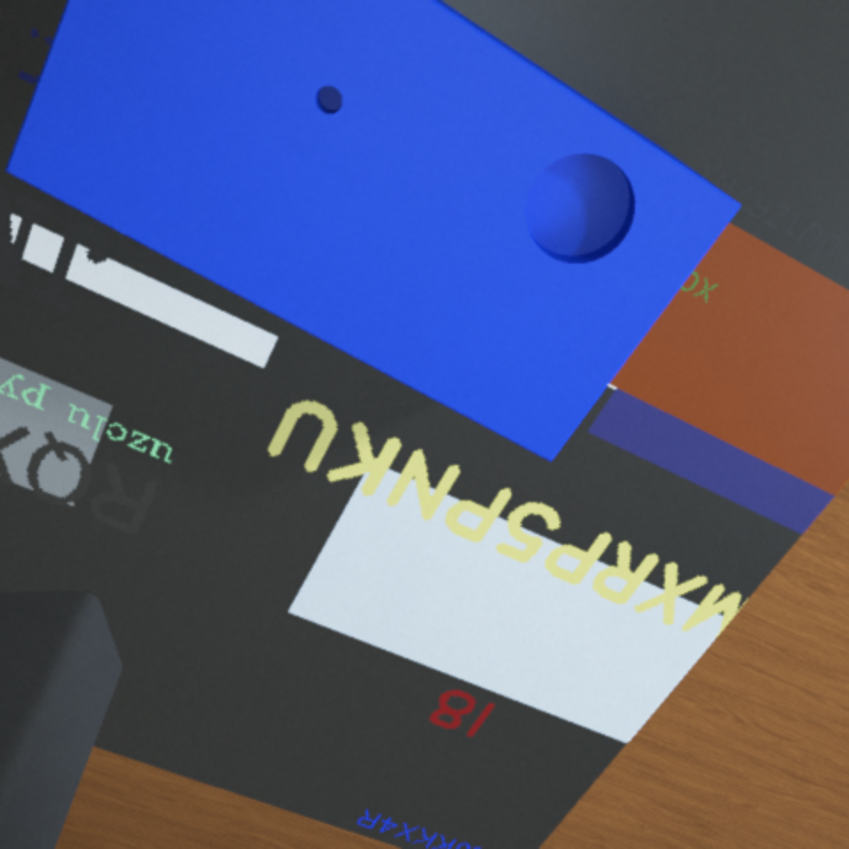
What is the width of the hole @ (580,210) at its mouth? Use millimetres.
21
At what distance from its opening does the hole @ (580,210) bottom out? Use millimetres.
6
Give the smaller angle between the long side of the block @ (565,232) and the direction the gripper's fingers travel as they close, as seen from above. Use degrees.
32
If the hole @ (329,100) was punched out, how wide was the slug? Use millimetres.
5
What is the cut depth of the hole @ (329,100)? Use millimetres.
6
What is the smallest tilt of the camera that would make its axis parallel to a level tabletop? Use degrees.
63
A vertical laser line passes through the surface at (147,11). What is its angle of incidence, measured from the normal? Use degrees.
0
